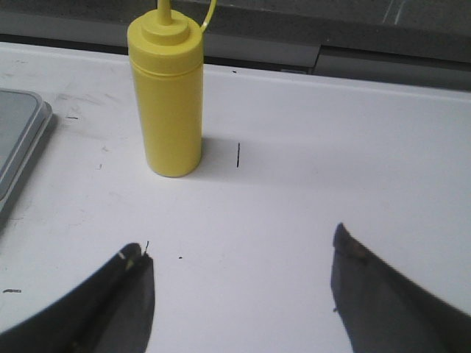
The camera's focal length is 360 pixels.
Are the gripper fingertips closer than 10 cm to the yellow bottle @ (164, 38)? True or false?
False
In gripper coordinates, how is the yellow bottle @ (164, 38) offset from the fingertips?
Left: 5.7 cm, up: 6.6 cm and forward: 19.6 cm
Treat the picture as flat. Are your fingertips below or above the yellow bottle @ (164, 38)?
Below
